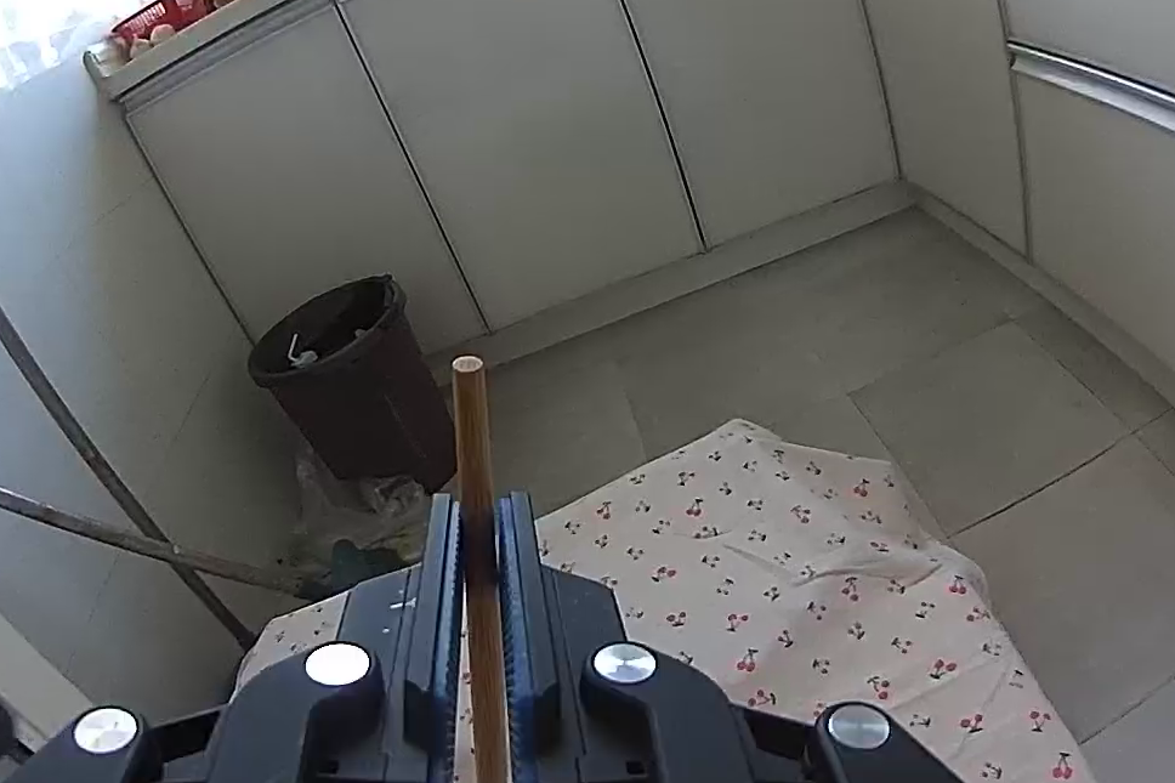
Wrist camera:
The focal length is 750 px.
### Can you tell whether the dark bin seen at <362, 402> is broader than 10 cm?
Yes.

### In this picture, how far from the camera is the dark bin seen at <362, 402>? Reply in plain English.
The image puts the dark bin seen at <362, 402> at a depth of 103.6 cm.

